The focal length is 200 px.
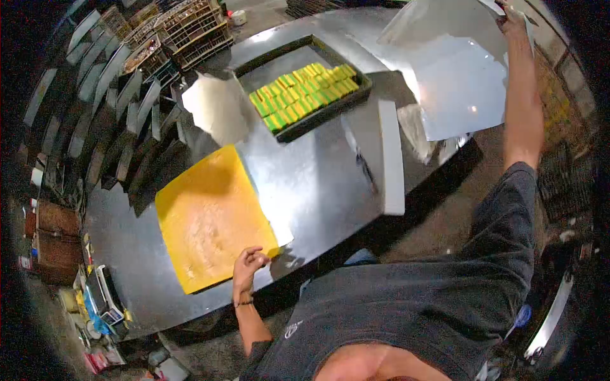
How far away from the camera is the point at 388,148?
626mm

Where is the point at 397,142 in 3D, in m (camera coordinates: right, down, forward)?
(0.312, -0.169, 0.630)

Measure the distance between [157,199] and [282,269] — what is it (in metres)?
0.567

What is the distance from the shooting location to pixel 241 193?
0.601 m

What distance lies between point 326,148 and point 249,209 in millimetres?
323

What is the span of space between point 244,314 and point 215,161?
19.92 inches

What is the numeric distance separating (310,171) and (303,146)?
0.315 ft

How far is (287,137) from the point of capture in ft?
2.166

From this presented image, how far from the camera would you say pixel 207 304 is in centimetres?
54.6

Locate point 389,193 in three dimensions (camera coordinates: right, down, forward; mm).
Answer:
(259, 12, 598)

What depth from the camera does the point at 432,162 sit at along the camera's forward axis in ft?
2.019

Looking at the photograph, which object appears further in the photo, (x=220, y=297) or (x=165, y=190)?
(x=165, y=190)

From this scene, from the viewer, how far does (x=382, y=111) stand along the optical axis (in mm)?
659

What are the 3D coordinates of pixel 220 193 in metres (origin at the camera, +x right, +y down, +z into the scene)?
(-0.297, 0.013, 0.604)

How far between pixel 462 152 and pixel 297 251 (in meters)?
0.768

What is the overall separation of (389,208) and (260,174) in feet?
1.471

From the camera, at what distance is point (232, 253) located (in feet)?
1.828

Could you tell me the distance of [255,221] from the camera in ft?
1.903

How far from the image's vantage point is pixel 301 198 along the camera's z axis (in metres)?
0.626
